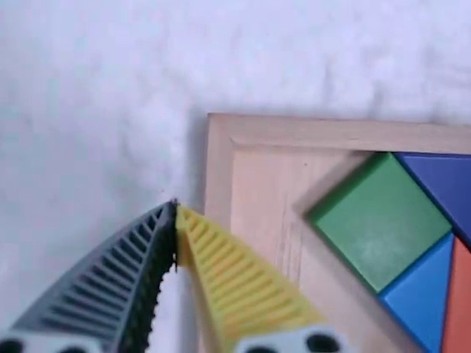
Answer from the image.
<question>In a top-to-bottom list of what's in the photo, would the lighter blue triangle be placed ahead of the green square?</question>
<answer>no</answer>
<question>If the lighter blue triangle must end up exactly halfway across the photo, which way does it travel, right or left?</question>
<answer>left</answer>
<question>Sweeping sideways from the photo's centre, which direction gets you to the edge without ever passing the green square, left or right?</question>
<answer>left</answer>
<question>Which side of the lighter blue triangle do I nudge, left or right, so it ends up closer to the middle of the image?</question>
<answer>right</answer>
